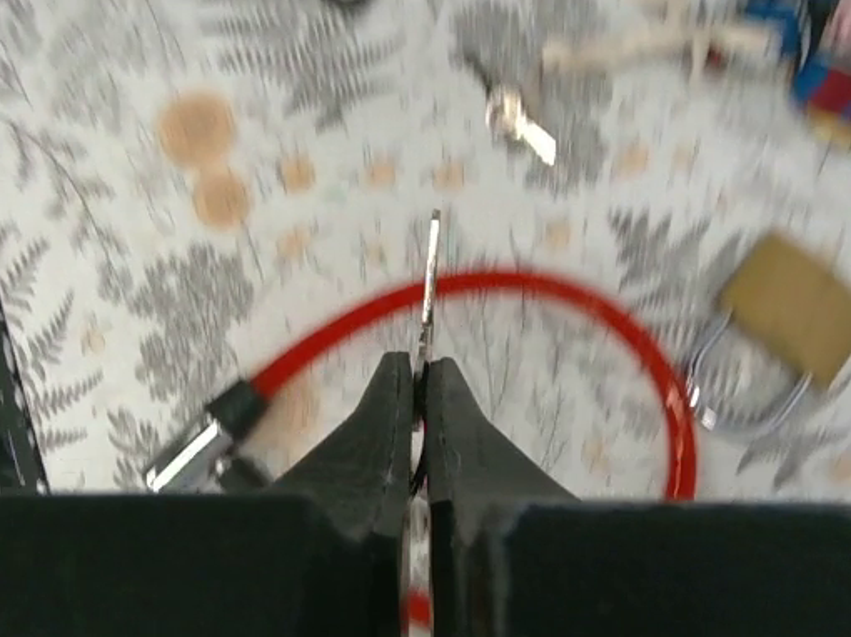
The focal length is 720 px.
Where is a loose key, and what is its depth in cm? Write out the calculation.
Location: (519, 122)
Opposite edges: (465, 55), (544, 163)
Size in pixels = √((544 − 465)² + (163 − 55)²) = 134 px
Real size ≈ 7.2 cm
Depth = focal length × real size ÷ size in pixels = 720 × 7.2 ÷ 134 = 38.7 cm
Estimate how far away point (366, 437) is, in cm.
9.8
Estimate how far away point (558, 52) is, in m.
0.374
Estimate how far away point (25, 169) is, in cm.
36.0
